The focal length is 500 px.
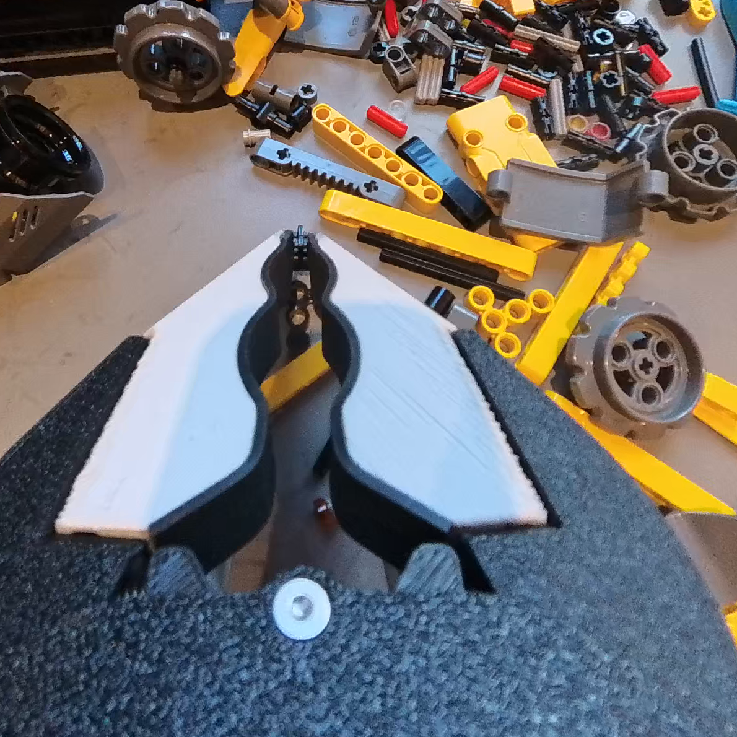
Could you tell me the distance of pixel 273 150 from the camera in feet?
0.52

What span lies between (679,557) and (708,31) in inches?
8.35

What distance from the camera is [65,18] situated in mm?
144

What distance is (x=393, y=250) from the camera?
16.2 centimetres

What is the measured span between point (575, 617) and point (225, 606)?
0.125 feet

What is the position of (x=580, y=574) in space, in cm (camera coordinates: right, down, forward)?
(2.4, 2.3, 6.7)

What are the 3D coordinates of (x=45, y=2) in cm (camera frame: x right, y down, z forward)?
(-11.3, -12.7, 14.2)

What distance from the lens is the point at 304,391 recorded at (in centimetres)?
15.5

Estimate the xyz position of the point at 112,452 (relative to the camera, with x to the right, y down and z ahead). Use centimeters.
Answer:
(-3.8, 1.2, 7.1)

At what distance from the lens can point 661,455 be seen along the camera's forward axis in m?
0.16

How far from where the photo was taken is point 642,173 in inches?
5.66

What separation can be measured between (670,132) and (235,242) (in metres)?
0.15

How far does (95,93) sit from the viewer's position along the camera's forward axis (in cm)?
16.5

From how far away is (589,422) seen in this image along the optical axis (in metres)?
0.15

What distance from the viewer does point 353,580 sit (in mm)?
149
